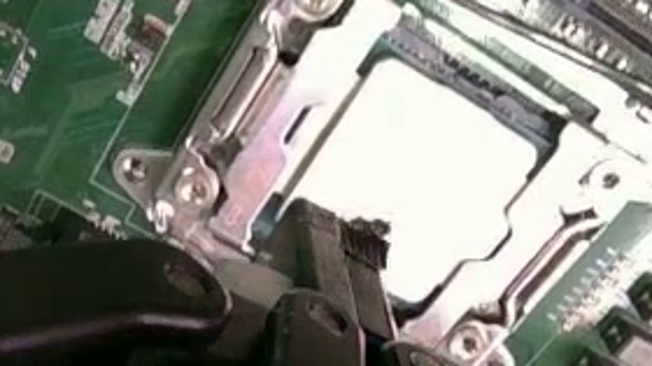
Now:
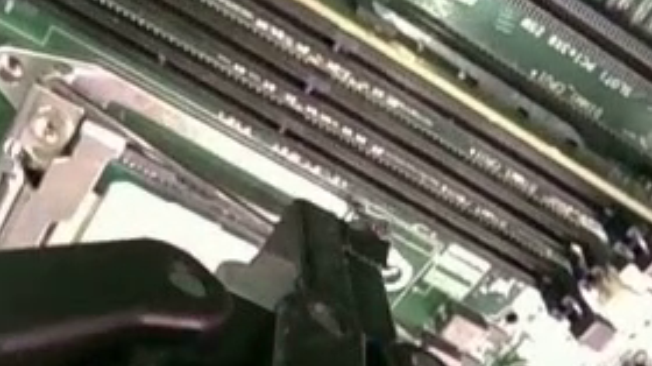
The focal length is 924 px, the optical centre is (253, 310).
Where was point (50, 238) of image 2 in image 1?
[297, 128]
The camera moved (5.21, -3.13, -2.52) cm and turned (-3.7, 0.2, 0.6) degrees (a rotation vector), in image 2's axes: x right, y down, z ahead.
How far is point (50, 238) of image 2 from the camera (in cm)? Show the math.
In image 1: (297, 128)
Lens distortion: small
Without the rotation = (297, 128) rotated by (3.7, -0.2, -0.6) degrees = (292, 65)
Shift in x = 292 - 50 = 242 px
Pixels from centre = 292 - 253 = 39 px
Depth = (focal length · move right - pixels from centre · move ahead) / shift = (924 · 5.21 - 39 · (-2.52)) / 242 = (4814.04 - (-98.28)) / 242 = 4912.32 / 242 = 20.3 cm
